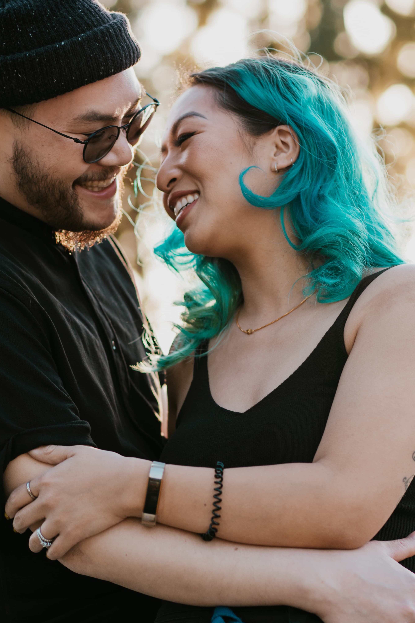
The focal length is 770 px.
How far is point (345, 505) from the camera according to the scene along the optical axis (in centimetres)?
209

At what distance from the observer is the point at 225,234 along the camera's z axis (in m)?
2.81

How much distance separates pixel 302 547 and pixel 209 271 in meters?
1.40

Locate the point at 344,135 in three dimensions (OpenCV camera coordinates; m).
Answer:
(0.52, -0.67, 2.97)

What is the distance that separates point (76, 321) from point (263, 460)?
839 mm

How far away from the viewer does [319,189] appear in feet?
9.35

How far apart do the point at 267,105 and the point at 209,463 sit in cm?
133

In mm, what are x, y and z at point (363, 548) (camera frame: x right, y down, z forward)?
(443, 674, 2158)

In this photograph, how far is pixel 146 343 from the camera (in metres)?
3.22

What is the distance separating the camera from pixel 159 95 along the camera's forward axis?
1053cm

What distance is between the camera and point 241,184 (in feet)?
9.15

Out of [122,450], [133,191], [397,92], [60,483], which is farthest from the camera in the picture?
[397,92]

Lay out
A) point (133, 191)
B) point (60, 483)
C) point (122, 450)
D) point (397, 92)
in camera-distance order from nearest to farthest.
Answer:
point (60, 483)
point (122, 450)
point (133, 191)
point (397, 92)

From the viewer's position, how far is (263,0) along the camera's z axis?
36.6 ft

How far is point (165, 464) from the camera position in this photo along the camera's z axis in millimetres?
2192

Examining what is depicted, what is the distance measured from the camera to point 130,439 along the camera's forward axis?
2.77 meters

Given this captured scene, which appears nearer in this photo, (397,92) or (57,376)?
(57,376)

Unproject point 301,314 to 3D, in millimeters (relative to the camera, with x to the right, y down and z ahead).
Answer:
(322, 13, 2642)

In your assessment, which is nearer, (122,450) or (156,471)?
(156,471)

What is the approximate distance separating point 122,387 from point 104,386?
0.47ft

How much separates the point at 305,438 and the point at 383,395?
0.28 m

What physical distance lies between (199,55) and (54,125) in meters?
0.86

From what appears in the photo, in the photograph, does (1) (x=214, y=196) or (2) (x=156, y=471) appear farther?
(1) (x=214, y=196)
